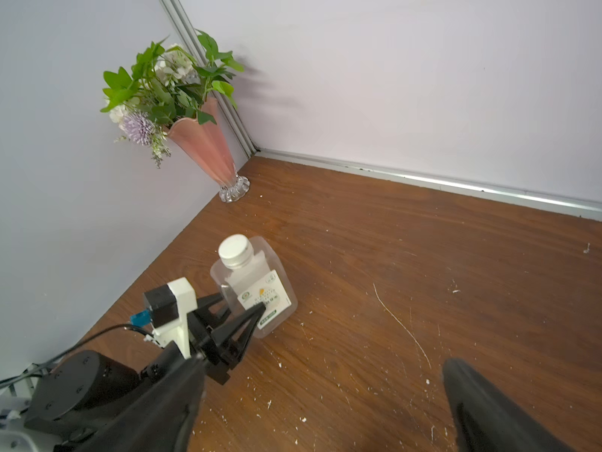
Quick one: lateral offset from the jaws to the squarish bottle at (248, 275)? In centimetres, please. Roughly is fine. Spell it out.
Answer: nine centimetres to the left
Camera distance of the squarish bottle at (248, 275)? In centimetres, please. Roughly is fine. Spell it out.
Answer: thirty-five centimetres
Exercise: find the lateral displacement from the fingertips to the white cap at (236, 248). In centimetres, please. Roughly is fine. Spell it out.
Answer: eleven centimetres to the left
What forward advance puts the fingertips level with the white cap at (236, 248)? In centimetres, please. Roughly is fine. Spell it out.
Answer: twenty-three centimetres
